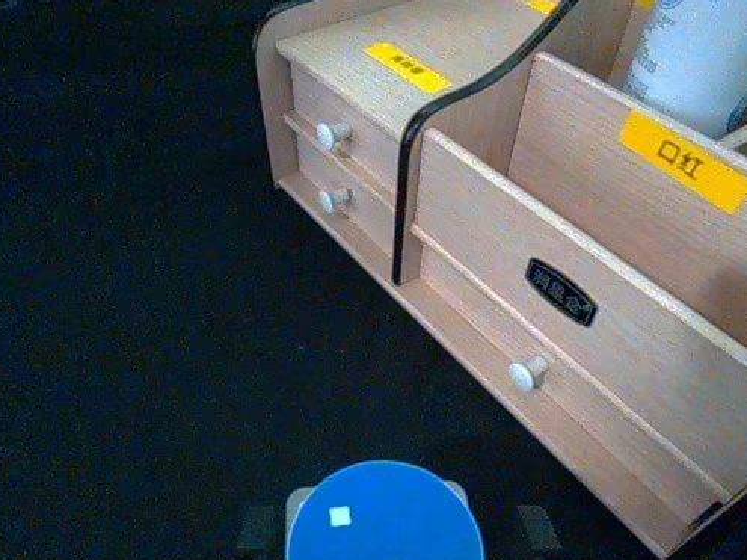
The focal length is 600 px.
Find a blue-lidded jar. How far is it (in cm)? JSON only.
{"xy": [388, 556], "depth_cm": 16.0}
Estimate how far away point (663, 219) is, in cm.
22.3
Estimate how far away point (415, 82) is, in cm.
26.4
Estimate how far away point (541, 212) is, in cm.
19.8
